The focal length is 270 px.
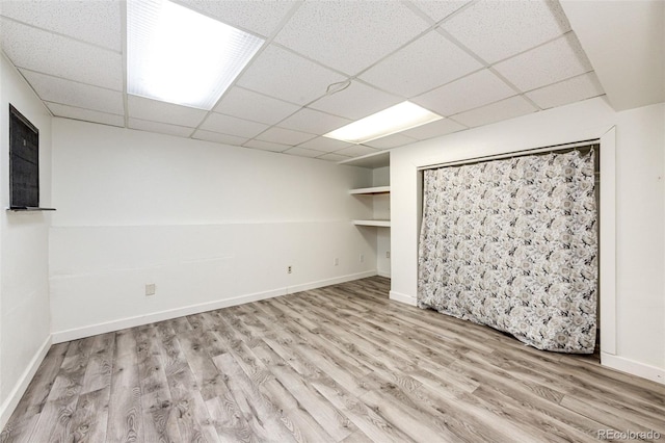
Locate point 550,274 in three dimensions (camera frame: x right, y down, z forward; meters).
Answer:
(2.10, 0.51, 2.58)

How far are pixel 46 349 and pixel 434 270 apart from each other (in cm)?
421

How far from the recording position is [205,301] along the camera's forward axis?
11.9 feet

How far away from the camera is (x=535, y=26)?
4.72ft

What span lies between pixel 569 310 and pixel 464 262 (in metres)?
1.04

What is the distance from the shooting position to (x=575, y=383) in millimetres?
2057

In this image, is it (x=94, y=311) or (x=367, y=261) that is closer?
(x=94, y=311)

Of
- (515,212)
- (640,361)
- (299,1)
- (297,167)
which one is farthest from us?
(297,167)

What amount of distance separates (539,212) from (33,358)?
185 inches

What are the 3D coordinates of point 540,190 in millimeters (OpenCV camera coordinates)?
(2073, -305, 2666)

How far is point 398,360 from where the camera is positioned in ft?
7.87

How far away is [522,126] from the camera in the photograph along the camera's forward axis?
8.98ft

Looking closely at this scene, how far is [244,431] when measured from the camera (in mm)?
1612

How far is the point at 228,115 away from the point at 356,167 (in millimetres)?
3172

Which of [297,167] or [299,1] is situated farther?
[297,167]

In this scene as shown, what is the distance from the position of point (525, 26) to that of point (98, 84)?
2942mm

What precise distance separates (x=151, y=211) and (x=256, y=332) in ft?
6.49

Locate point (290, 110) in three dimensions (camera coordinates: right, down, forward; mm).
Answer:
(-408, -1072, 2596)

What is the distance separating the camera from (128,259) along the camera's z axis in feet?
10.1

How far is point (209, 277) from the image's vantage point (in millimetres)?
3654

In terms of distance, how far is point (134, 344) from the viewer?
2674mm

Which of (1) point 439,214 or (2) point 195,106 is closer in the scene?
(2) point 195,106

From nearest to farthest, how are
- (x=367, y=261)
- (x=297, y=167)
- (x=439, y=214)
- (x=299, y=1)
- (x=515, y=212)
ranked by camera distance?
(x=299, y=1)
(x=515, y=212)
(x=439, y=214)
(x=297, y=167)
(x=367, y=261)
